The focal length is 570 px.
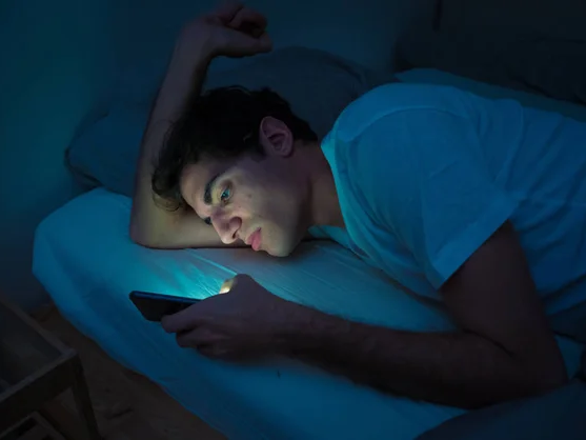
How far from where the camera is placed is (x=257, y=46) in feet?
3.83

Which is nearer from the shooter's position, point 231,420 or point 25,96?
point 231,420

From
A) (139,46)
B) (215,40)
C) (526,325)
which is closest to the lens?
(526,325)

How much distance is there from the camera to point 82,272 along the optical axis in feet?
3.93

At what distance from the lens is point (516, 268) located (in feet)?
2.53

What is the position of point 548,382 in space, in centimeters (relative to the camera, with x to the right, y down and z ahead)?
(35, 22, 78)

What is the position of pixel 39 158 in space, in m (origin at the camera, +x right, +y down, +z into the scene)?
(-0.59, -0.14, 1.34)

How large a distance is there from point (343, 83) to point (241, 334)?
2.53ft

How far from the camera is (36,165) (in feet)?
4.38

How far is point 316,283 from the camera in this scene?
3.60 feet

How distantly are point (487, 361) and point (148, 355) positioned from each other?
63 cm

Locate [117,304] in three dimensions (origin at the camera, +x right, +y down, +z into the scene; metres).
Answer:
(-0.35, 0.17, 1.13)

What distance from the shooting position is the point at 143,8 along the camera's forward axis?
1.37 meters

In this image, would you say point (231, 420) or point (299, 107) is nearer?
point (231, 420)

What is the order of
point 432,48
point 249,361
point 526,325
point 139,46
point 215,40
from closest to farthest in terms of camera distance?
point 526,325 < point 249,361 < point 215,40 < point 139,46 < point 432,48

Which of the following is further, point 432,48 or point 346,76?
point 432,48

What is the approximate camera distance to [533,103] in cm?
158

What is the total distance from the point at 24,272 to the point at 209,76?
0.66 metres

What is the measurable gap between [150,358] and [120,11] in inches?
31.4

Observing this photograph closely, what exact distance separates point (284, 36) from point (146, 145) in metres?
0.68

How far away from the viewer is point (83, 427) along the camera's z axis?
110 centimetres

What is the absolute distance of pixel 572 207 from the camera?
882 millimetres

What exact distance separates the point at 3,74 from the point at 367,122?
0.82 meters
